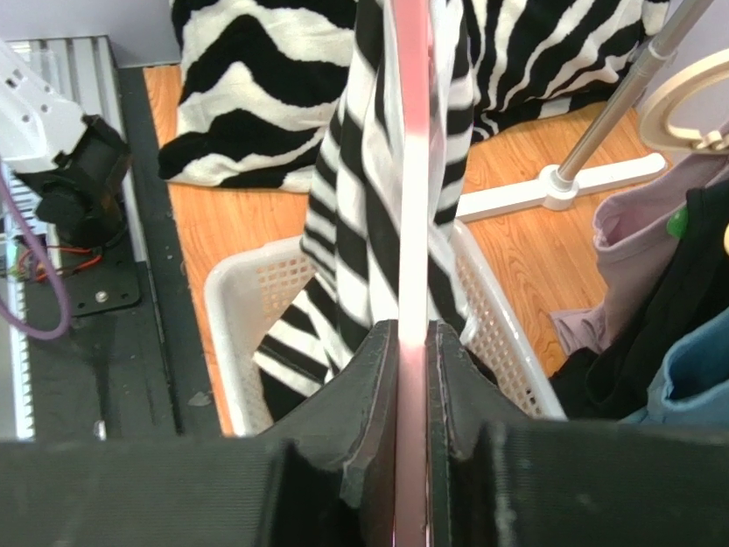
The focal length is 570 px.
Input: What depth would a depth sensor at the camera report for the point at (614, 313)? Give it in m. Roughly is fine.
Output: ~0.50m
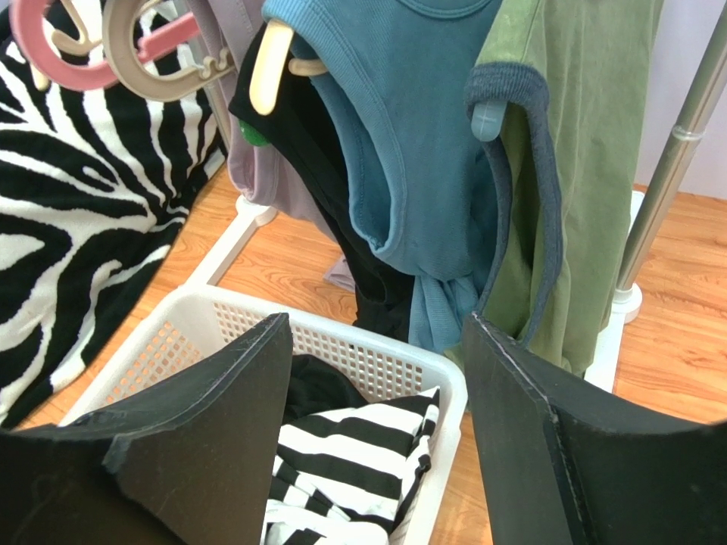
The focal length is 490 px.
Input: What depth would a depth sensor at the camera report for the point at (111, 235)? Give it in m. Roughly is fine.
Output: ~0.68m
